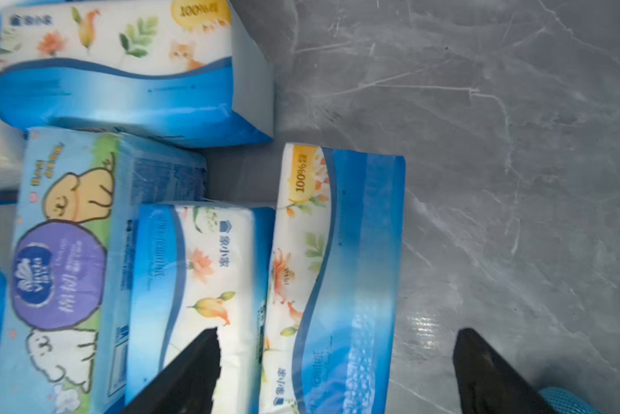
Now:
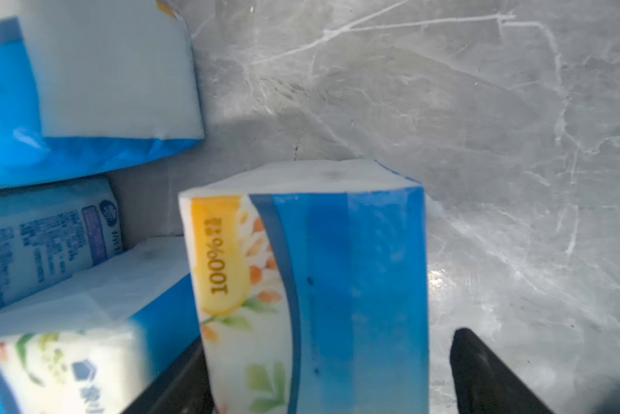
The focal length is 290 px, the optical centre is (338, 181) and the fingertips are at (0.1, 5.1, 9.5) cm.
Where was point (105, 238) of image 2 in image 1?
[201, 191]
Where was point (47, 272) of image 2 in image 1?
[178, 196]
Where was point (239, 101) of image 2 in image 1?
[298, 119]
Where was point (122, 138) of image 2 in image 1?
[248, 122]
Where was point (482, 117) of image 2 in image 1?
[456, 149]
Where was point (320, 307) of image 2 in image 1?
[346, 207]
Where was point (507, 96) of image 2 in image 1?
[473, 138]
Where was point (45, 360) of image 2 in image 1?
[207, 218]
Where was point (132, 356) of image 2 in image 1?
[249, 224]
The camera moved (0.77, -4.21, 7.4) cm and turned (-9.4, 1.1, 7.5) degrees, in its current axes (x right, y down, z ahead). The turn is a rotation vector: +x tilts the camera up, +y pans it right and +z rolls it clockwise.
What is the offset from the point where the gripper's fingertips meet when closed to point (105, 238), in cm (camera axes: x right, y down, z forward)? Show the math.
Same point in image 1: (201, 191)
Lens distortion: small
Corrected for the turn = (201, 191) rotated by (9.4, -1.1, -7.5) degrees = (193, 162)
Shift in x = 193 - 105 = 88 px
Pixels from centre = 193 - 338 = -145 px
Depth = (focal length × move right - pixels from centre × move ahead) / shift = (290 × 0.77 - (-145) × 7.4) / 88 = (223.3 - (-1073)) / 88 = 1296.3 / 88 = 14.7 cm
Right of the camera ≈ -11.8 cm
Down from the camera ≈ 2.7 cm
From the fingertips = (right, down, depth) - fingertips = (-11.8, 2.7, 14.7) - (0.1, 5.1, 9.5) = (-11.9, -2.4, 5.2) cm
Between the fingers? no
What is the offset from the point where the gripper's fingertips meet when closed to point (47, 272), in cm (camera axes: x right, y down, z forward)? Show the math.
Same point in image 1: (178, 196)
Lens distortion: small
Corrected for the turn = (178, 196) rotated by (9.4, -1.1, -7.5) degrees = (171, 170)
Shift in x = 171 - 47 = 124 px
Pixels from centre = 171 - 338 = -167 px
Depth = (focal length × move right - pixels from centre × move ahead) / shift = (290 × 0.77 - (-167) × 7.4) / 124 = (223.3 - (-1235.8)) / 124 = 1459.1 / 124 = 11.8 cm
Right of the camera ≈ -11.9 cm
Down from the camera ≈ 3.5 cm
From the fingertips = (right, down, depth) - fingertips = (-11.9, 3.5, 11.8) - (0.1, 5.1, 9.5) = (-12.0, -1.6, 2.3) cm
Between the fingers? no
